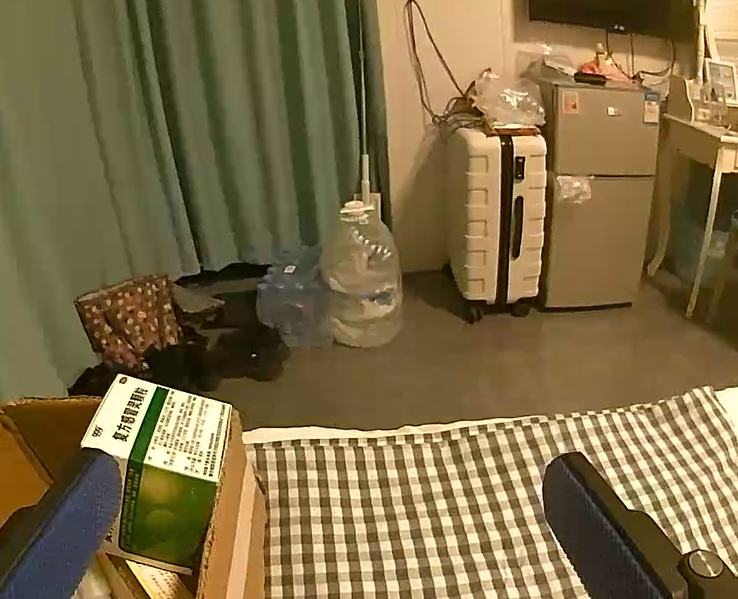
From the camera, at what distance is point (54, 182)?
125.1cm

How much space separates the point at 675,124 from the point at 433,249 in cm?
110.2

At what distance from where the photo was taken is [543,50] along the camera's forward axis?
5.418ft

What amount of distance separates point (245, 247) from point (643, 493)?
192.8 cm

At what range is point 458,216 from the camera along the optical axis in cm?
170.0

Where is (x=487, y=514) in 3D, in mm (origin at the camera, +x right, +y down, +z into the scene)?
(106, 186, 413)

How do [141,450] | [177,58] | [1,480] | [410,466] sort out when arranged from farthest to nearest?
[177,58] → [410,466] → [1,480] → [141,450]

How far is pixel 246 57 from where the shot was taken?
1.746 m

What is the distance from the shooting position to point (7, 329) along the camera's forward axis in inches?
38.74

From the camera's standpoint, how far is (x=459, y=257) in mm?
1753

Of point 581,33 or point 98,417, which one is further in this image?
point 581,33

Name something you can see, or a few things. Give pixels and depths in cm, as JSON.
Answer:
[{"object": "brown cardboard box", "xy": [226, 537], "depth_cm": 27.4}, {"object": "checked cloth", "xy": [434, 571], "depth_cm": 36.9}]

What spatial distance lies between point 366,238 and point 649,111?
3.340 feet

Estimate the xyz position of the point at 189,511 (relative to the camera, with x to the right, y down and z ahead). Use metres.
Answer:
(-0.098, 0.118, 0.254)

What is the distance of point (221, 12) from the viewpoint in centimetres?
164.2

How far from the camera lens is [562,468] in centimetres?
10.0

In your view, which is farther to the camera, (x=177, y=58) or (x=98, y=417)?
(x=177, y=58)

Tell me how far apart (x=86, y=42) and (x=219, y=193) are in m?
0.832
